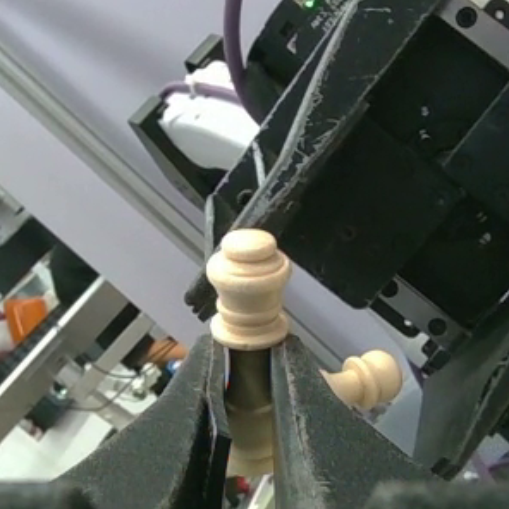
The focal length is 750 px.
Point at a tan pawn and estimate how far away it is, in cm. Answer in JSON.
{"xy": [246, 270], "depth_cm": 13.2}
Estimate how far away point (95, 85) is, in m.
0.869
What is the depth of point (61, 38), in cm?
85.4
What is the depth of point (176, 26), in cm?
80.7
